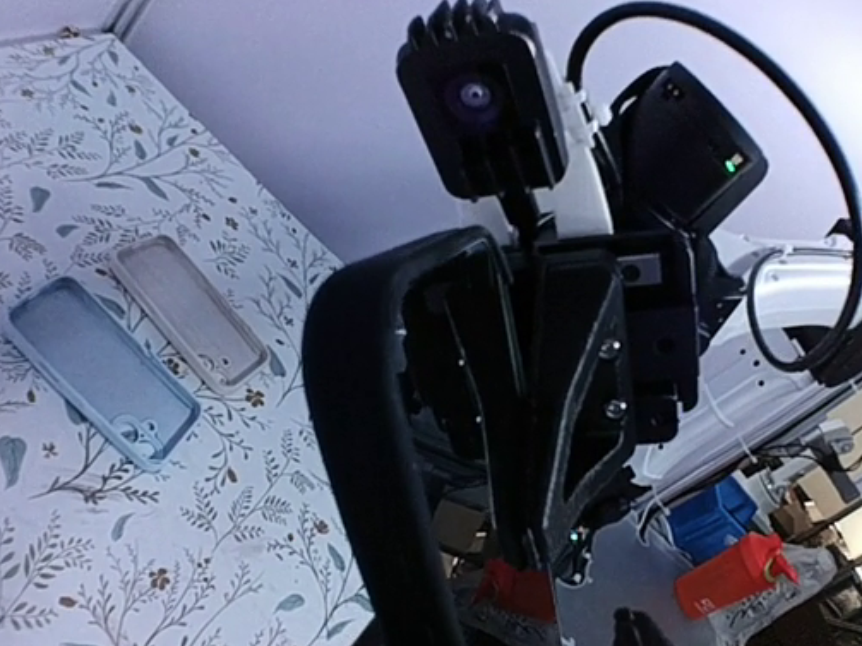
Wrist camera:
How far are the fingers' ends from the black case seen at (x=371, y=504) in cm?
4.5 cm.
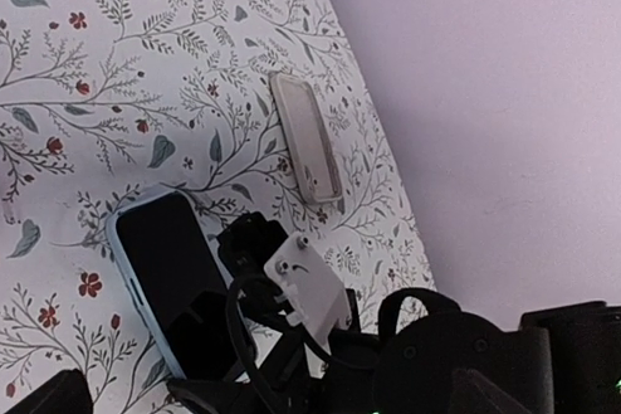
How far are the fingers' ends from the phone seen at (x=170, y=277) in cm?
20.5 cm.
